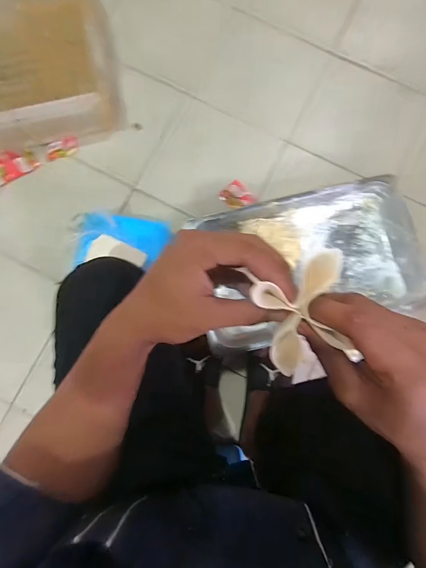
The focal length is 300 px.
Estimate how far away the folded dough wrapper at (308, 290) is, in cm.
20.6
